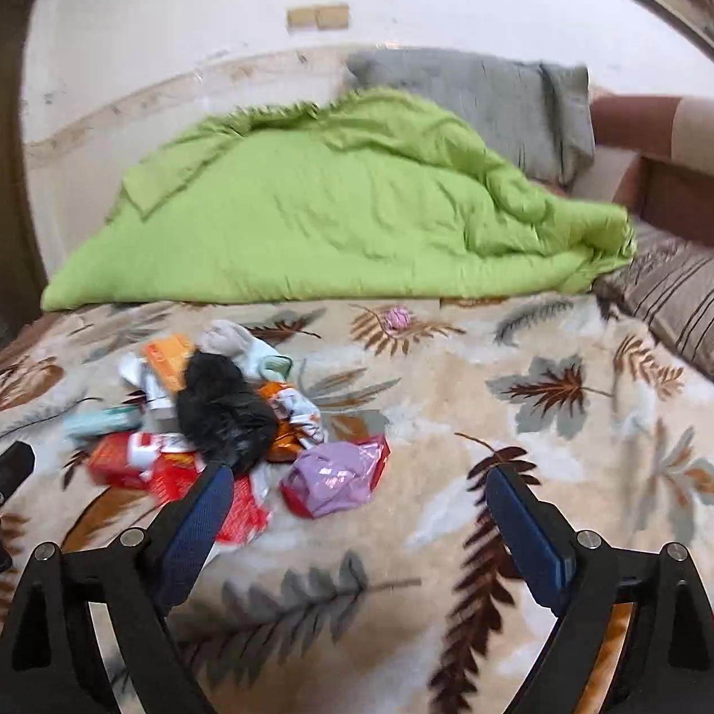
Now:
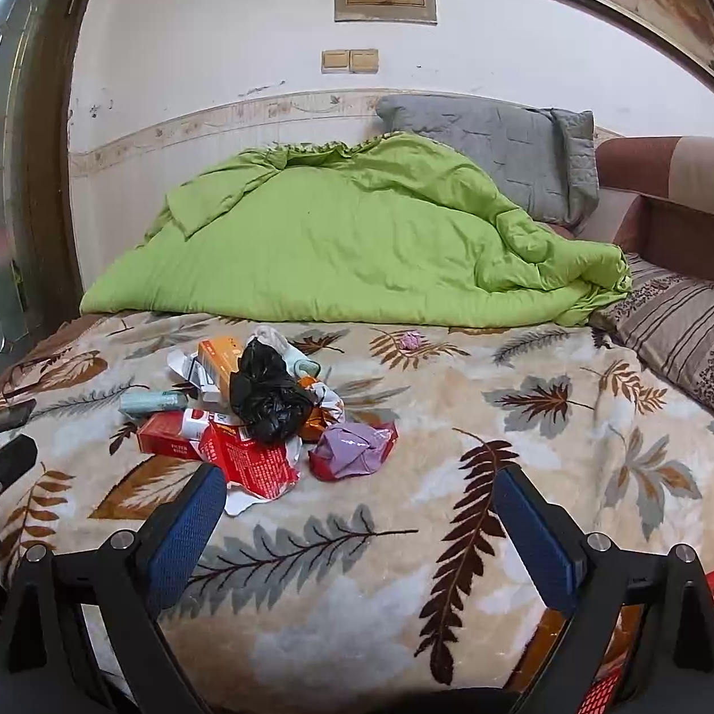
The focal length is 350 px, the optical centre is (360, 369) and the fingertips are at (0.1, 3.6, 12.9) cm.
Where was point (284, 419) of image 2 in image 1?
[243, 448]
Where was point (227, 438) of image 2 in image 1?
[179, 473]
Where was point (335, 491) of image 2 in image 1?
[317, 532]
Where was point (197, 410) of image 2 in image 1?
[147, 435]
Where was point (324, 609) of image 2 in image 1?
[314, 687]
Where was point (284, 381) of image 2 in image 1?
[240, 397]
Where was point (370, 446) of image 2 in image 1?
[354, 475]
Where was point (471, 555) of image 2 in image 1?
[487, 607]
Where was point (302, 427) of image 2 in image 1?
[269, 450]
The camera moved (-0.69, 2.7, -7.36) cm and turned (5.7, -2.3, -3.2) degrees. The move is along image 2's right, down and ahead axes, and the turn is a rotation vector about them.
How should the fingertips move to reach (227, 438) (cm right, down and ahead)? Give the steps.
Match in image 1: (179, 473)
Lens distortion: too large to triangulate
Depth ≈ 29.1 cm
Right of the camera ≈ -11.8 cm
Down from the camera ≈ 6.2 cm
Offset = (right, down, depth) - fingertips = (-11.8, 6.2, 29.1) - (0.1, 3.6, 12.9) = (-11.9, 2.6, 16.2) cm
Between the fingers? no
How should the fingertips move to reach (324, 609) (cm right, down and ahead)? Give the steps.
Match in image 1: (314, 687)
Lens distortion: too large to triangulate
Depth ≈ 18.6 cm
Right of the camera ≈ -2.3 cm
Down from the camera ≈ 15.5 cm
Offset = (right, down, depth) - fingertips = (-2.3, 15.5, 18.6) - (0.1, 3.6, 12.9) = (-2.4, 11.9, 5.7) cm
Between the fingers? no
